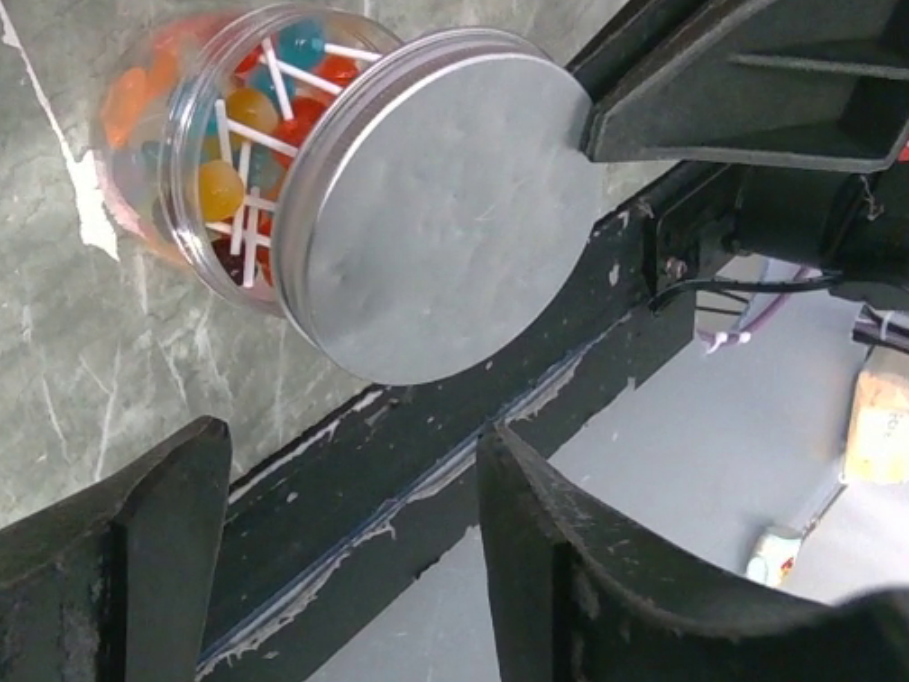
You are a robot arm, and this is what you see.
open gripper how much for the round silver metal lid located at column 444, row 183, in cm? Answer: Close to 7.6 cm.
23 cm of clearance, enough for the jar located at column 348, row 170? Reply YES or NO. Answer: YES
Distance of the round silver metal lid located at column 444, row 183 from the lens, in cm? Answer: About 16.1 cm.
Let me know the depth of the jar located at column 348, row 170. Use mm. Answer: The camera is 147 mm from the jar located at column 348, row 170.
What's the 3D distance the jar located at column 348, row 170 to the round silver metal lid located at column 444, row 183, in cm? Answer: Around 2.4 cm, point to point.
